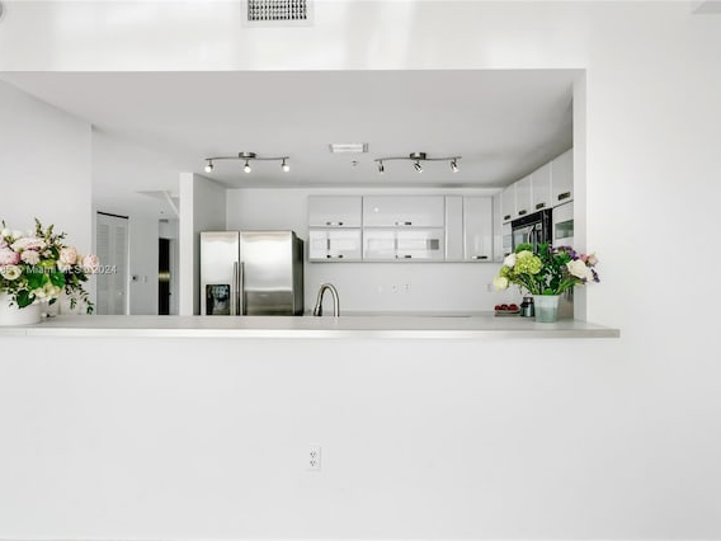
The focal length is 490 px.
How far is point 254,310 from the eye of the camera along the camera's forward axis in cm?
449

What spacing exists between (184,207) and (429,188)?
247 cm

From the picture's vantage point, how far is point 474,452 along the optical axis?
2117 mm

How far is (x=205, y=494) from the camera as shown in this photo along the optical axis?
7.06 feet

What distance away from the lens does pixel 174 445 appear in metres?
2.15

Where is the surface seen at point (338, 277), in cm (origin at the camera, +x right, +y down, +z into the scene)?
(-24, 8, 535)

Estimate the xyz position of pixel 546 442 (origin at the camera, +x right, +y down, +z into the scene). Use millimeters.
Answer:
(799, 739, 2106)

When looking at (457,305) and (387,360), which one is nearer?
(387,360)

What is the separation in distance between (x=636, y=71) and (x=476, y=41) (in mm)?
690

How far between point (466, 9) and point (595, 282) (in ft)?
4.14

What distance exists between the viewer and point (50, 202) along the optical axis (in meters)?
2.54

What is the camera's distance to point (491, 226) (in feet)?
16.5

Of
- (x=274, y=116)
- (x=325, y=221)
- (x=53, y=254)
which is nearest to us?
(x=53, y=254)

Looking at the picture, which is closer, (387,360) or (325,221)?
(387,360)

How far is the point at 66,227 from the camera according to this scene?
2684 mm

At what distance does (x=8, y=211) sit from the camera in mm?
2303

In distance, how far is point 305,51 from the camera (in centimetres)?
209

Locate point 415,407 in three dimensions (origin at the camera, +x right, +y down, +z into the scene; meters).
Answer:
(0.24, 0.59, 2.13)

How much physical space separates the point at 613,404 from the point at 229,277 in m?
3.39

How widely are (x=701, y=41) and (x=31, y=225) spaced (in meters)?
3.19

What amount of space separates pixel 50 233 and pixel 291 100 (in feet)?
4.11

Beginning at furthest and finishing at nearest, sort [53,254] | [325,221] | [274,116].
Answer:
1. [325,221]
2. [274,116]
3. [53,254]
